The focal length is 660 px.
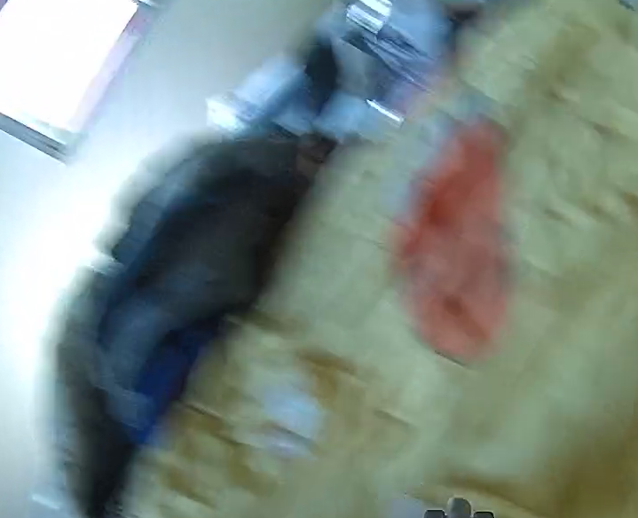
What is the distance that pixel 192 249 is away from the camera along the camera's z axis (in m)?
0.520

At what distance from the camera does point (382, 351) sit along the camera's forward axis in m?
0.307

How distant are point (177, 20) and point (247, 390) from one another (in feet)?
5.666

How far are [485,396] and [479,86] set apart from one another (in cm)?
20.4

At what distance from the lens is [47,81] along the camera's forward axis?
1821mm

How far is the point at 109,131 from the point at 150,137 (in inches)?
4.96

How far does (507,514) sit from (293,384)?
0.680ft

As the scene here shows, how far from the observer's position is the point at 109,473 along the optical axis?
2.668 ft

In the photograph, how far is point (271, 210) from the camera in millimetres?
559

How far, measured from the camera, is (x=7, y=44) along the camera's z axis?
1.770 meters

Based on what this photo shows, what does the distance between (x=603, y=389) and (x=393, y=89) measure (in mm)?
386

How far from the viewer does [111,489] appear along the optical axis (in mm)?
820

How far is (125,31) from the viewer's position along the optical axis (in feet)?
6.165

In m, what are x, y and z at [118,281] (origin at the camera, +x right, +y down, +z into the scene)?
(-0.173, 0.015, 0.553)

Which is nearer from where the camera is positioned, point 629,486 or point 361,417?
point 629,486

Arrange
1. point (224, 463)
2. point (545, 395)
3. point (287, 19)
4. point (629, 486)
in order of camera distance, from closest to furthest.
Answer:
point (629, 486), point (545, 395), point (224, 463), point (287, 19)

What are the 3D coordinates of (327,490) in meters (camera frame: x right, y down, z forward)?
(0.002, 0.105, 0.292)

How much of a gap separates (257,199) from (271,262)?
0.063 meters

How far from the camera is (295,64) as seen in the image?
968mm

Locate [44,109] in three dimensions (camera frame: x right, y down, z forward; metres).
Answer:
(-0.823, -0.460, 1.820)

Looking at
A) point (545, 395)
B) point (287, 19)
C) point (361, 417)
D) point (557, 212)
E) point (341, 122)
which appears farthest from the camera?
point (287, 19)

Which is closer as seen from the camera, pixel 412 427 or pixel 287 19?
pixel 412 427

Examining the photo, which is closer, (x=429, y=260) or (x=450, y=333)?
(x=450, y=333)
